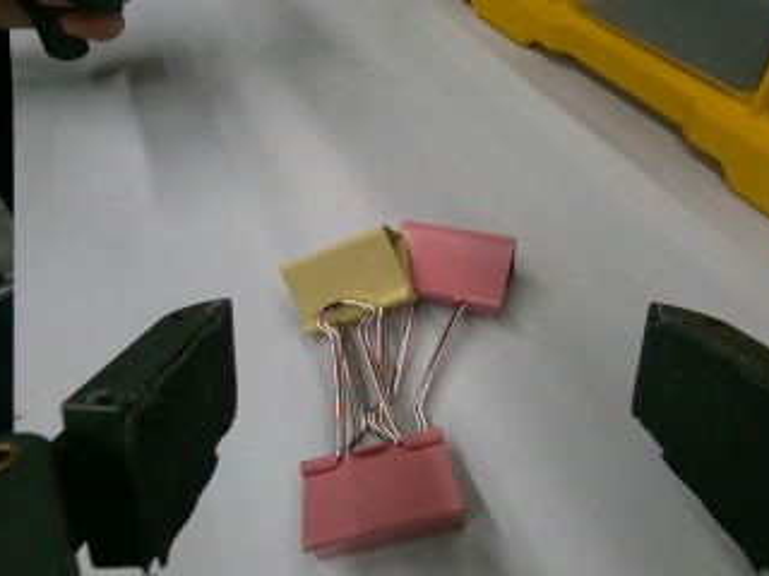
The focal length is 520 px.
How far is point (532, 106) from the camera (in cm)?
25.4
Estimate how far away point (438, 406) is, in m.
0.17
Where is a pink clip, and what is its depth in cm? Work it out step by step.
Location: (383, 498)
Endpoints: (302, 511), (453, 477)
Span in pixels = √((453 - 302)² + (511 - 477)²) = 155 px
Real span ≈ 4.1 cm
Distance = focal length · real span / span in pixels = 520 · 4.1 / 155 = 13.8 cm
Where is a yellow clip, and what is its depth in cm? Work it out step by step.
Location: (356, 270)
Endpoints: (296, 303), (407, 259)
Span in pixels = √((407 - 296)² + (303 - 259)²) = 119 px
Real span ≈ 4.2 cm
Distance = focal length · real span / span in pixels = 520 · 4.2 / 119 = 18.4 cm
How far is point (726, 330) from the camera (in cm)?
8.3
